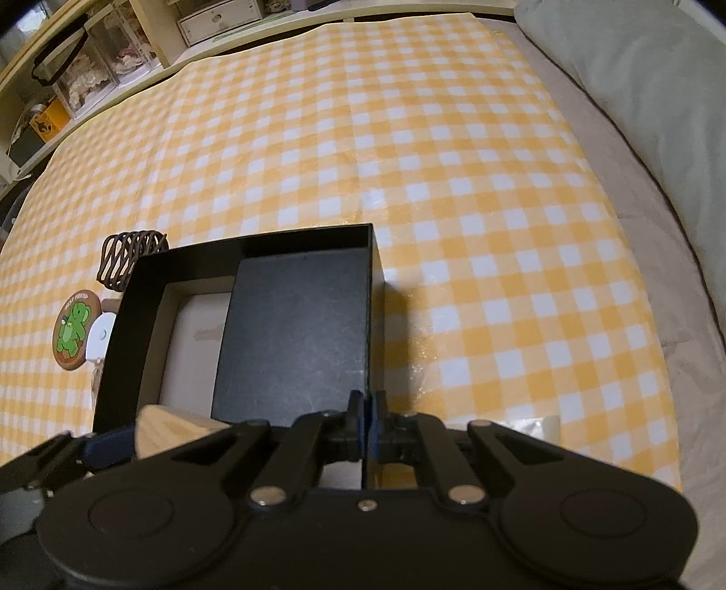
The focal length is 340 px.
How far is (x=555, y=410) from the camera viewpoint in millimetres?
201

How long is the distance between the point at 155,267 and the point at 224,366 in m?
0.135

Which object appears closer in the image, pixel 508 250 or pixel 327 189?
pixel 508 250

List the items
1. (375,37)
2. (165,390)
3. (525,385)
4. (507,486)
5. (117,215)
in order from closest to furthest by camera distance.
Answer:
(507,486) → (525,385) → (165,390) → (117,215) → (375,37)

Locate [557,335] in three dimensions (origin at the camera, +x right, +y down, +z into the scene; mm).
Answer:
(139, 16, 222)

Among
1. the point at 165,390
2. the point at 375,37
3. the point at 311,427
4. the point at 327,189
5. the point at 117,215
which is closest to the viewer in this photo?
the point at 311,427

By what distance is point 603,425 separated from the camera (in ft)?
0.624

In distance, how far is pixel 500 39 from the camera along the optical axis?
36.4 centimetres

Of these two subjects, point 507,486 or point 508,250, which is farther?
point 508,250

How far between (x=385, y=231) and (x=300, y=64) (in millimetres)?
335

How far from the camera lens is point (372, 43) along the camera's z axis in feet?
1.259

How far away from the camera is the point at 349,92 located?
0.346 meters

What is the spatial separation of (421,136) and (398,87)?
0.101 m

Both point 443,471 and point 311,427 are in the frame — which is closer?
point 443,471

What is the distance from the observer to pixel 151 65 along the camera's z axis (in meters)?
0.459

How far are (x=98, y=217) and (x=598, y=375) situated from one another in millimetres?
597

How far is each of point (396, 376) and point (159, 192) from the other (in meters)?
0.358

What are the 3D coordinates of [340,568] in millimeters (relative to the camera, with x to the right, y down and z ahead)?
(-4, 37, 38)

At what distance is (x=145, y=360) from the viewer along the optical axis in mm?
236

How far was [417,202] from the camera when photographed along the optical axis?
0.280 meters

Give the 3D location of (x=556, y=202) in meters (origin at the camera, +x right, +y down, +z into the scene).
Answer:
(0.171, -0.102, 0.261)

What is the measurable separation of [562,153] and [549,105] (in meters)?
0.090

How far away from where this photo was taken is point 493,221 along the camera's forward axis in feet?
0.863
